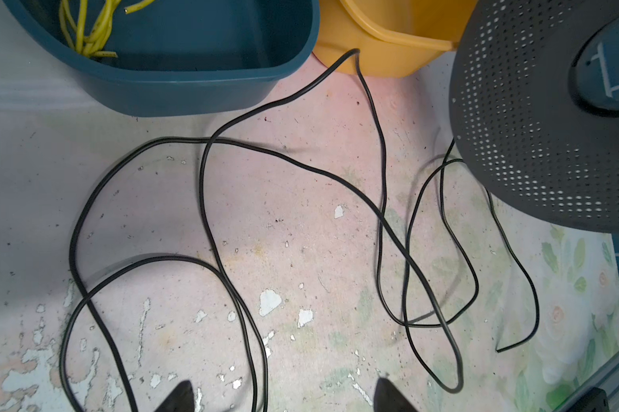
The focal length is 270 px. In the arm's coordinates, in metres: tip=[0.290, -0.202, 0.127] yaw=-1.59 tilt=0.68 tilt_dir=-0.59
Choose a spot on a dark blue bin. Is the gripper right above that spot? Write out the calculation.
Dark blue bin: pixel (225, 34)
Where the gripper would land: (217, 323)
Error right in the image ~ 0.001 m
Error up in the image ~ 0.213 m
Image right, in the arm's axes = (cos(yaw), sin(yaw)) = (cos(-1.59), sin(-1.59)) = (-0.019, -1.000)
Image up, in the arm's axes = (-sin(yaw), cos(yaw)) = (1.000, -0.019)
Move = error right * image right + error up * image up = 0.001 * (-0.019, -1.000) + 0.213 * (1.000, -0.019) = (0.213, -0.005) m
New position = tip + move = (0.290, -0.202) + (0.213, -0.005) = (0.503, -0.207) m
Length of the move = sqrt(0.213**2 + (-0.005)**2) = 0.213 m
Lined up (within 0.02 m)? 0.213 >= 0.02, so no
